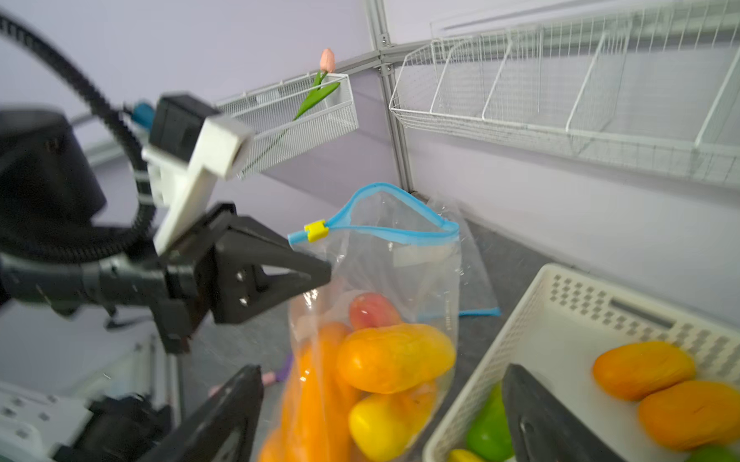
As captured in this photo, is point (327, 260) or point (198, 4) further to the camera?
point (198, 4)

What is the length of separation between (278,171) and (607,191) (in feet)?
2.213

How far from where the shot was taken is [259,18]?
0.577 meters

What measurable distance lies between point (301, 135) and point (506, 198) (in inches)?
18.17

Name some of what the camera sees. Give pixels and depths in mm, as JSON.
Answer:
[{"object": "mango", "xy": [392, 357], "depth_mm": 216}]

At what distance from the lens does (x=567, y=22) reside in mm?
365

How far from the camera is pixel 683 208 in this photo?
1.241 ft

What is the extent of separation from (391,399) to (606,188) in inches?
18.84

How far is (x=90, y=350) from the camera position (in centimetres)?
63.0

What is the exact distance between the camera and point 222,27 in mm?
549

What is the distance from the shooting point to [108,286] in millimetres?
173

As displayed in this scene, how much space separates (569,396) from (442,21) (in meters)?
0.642

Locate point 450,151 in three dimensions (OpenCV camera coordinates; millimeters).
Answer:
(207, -189, 704)

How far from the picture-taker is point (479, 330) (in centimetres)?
48.8

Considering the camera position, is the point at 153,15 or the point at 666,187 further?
the point at 153,15

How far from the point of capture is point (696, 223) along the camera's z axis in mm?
373

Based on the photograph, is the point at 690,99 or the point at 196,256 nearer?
the point at 196,256

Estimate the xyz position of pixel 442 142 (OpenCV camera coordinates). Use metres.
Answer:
(0.188, -0.214, 0.715)
